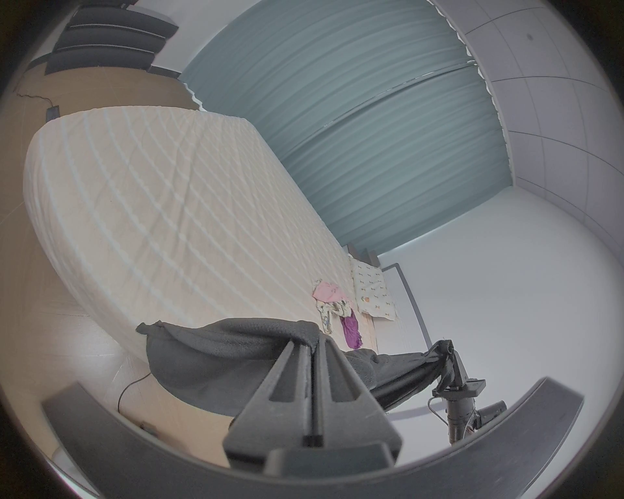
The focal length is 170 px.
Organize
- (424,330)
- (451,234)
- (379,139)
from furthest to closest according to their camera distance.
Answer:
(451,234)
(379,139)
(424,330)

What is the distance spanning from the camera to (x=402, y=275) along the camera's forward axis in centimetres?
164.0

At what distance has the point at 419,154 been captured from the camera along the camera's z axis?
142.8 centimetres

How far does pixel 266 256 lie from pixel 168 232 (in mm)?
368

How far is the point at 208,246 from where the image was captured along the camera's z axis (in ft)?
1.46

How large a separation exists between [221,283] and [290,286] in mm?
322

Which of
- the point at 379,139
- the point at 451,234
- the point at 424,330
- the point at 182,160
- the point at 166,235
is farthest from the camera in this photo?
the point at 451,234

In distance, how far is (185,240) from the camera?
384 mm

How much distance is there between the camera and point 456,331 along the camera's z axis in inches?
36.63

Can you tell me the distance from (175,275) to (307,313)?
0.55 metres

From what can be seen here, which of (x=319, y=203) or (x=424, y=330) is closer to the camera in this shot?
(x=424, y=330)

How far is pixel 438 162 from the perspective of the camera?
1.43 m

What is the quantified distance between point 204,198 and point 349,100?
161.7cm

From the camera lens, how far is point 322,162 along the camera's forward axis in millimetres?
1610

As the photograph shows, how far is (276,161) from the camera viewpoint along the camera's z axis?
1.27 metres

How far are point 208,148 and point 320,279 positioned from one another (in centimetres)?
85.7

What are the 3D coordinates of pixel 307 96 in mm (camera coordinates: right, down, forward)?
(-37, -1462, 1264)

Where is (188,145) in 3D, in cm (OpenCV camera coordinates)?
(-47.0, -39.9, 49.4)

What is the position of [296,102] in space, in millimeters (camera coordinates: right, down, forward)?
(-138, -1416, 1307)

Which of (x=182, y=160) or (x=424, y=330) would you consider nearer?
(x=182, y=160)

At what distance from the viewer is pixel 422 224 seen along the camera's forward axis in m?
1.86

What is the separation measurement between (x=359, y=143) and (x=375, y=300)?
1.50 m

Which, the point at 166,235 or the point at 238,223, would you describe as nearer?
the point at 166,235
